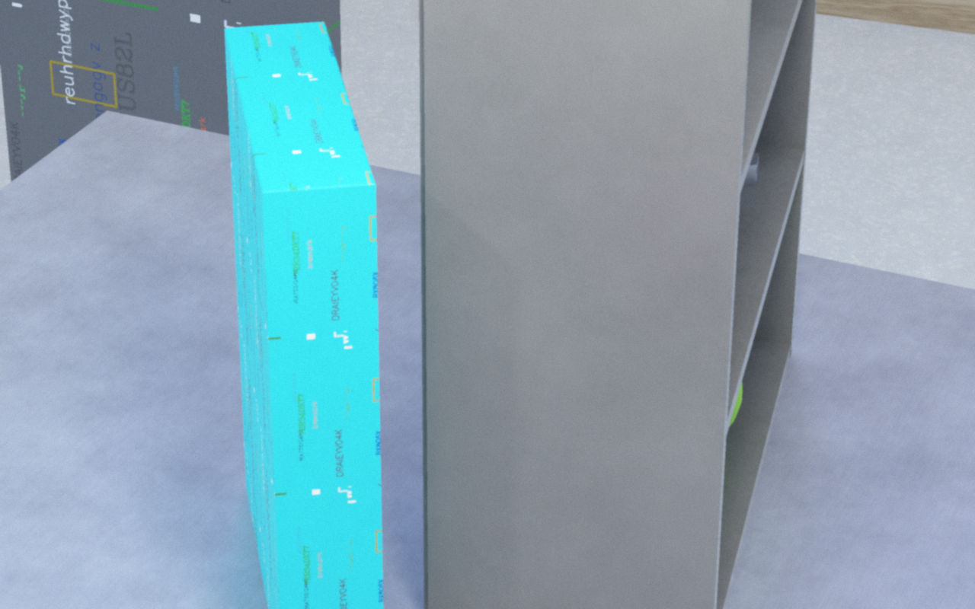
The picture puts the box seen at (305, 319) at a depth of 1.29 metres.
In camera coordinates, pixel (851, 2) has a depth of 4.37 metres.
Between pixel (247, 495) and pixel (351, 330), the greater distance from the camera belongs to pixel (247, 495).
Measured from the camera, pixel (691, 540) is 1.38 metres away.
